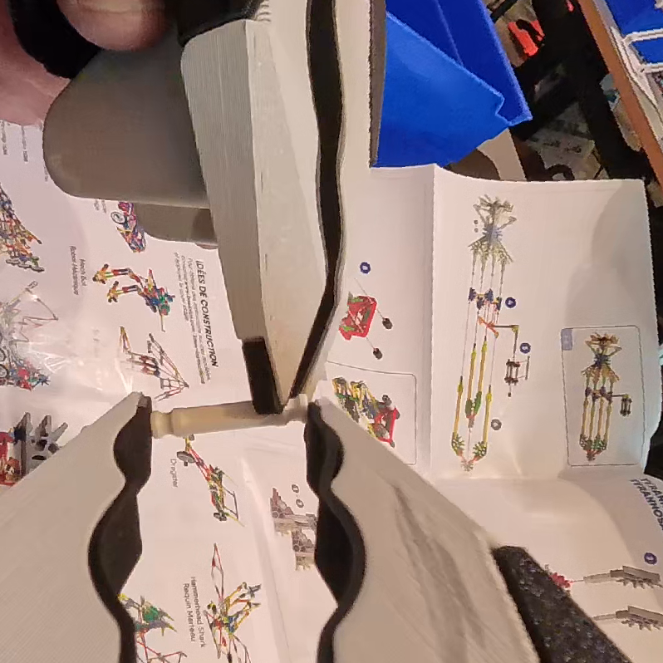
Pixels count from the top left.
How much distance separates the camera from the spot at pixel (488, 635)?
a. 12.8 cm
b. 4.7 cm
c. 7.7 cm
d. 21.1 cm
c
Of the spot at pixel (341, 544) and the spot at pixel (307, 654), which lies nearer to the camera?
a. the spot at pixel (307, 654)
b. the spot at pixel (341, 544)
b
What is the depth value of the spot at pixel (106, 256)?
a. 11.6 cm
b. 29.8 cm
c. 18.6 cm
b
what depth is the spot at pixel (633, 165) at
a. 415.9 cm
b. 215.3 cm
b
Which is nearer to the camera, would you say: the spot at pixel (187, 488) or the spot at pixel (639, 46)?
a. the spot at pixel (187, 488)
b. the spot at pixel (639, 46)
a
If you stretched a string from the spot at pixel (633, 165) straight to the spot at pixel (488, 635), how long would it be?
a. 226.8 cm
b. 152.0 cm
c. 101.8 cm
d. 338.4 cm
a
